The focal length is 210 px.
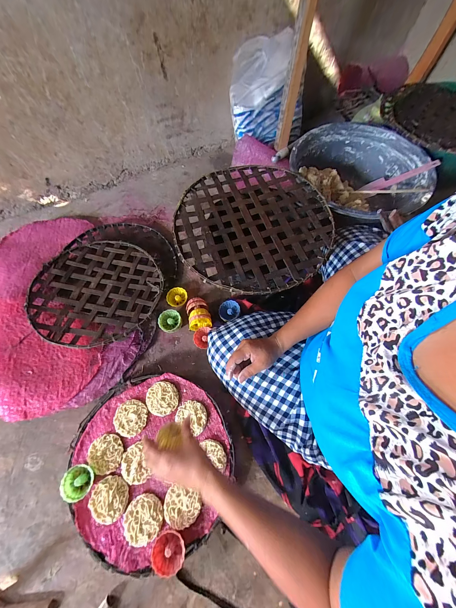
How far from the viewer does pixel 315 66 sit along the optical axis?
2.617ft

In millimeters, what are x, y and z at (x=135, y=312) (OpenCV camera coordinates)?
(-265, 25, 614)

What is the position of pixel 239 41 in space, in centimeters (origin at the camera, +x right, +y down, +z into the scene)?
(3.6, -79.7, 64.8)

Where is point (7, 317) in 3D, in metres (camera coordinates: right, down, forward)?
(-0.593, 0.037, 0.574)

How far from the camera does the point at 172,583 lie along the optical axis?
0.43 metres

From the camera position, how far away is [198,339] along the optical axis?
1.997 ft

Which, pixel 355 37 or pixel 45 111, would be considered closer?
pixel 45 111

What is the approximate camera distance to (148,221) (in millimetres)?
801

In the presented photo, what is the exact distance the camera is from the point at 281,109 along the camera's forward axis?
0.71 m

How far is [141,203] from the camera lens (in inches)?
32.93

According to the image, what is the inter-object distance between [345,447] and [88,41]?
3.426 feet

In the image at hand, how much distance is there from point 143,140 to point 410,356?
1017 millimetres

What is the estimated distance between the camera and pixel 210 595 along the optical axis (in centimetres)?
42.3

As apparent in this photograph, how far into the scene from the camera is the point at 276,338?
1.390ft

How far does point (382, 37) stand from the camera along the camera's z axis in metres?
0.75

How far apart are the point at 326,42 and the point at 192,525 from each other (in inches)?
58.59

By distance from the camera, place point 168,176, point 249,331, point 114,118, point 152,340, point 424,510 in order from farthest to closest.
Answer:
1. point 168,176
2. point 114,118
3. point 152,340
4. point 249,331
5. point 424,510

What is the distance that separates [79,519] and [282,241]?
72.8 centimetres

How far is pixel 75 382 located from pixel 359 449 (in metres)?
0.62

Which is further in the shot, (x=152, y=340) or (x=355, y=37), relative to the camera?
(x=355, y=37)

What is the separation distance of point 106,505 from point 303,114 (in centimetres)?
135.9

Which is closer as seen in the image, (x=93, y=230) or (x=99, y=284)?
(x=99, y=284)

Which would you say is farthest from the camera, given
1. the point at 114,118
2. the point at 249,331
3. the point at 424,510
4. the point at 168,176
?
the point at 168,176
